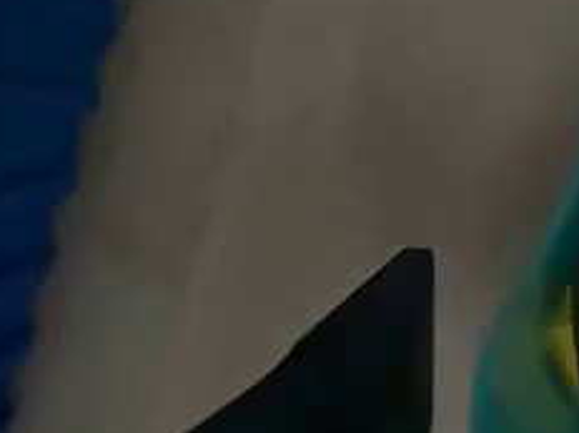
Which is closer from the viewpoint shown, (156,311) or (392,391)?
(392,391)

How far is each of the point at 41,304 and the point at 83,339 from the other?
22 millimetres

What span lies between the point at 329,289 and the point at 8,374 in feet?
0.397

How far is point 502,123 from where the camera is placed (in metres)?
0.274

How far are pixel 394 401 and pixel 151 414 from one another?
0.867 feet

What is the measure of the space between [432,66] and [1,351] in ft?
0.595

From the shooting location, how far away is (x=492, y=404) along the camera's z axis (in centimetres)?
17.0

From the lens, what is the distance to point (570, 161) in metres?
0.267

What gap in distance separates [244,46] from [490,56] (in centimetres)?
9.1

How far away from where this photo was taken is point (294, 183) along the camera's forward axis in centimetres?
30.1

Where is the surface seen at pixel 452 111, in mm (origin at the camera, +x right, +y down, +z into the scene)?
(57, -37, 280)

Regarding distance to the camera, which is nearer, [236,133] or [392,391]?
[392,391]

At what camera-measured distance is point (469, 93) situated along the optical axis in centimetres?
27.7

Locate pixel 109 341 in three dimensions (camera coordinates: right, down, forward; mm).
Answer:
(-66, 46, 329)

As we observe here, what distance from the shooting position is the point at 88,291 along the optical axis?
330 millimetres

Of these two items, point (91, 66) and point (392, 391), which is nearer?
point (392, 391)

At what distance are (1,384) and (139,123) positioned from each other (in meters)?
0.105

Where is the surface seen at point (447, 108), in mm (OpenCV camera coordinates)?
(56, -38, 280)

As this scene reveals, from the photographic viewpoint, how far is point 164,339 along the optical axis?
0.321 metres

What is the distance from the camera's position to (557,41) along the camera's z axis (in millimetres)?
266

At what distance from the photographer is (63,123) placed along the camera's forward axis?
0.972 ft
